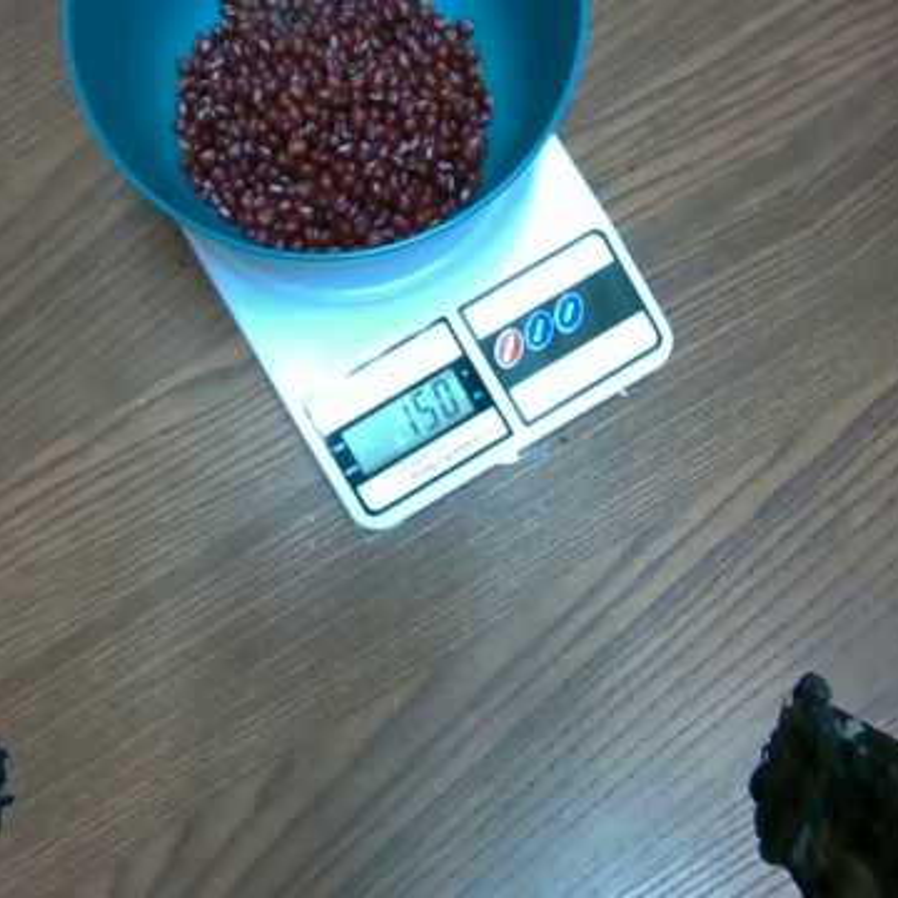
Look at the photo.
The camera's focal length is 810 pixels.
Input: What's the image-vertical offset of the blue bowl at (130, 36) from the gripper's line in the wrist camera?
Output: up 0.079 metres
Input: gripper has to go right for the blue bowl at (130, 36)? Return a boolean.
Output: false
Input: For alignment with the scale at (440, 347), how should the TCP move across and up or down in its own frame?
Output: right 0.018 metres, down 0.035 metres
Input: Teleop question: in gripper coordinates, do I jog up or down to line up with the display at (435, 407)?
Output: down
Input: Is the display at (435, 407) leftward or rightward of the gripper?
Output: right
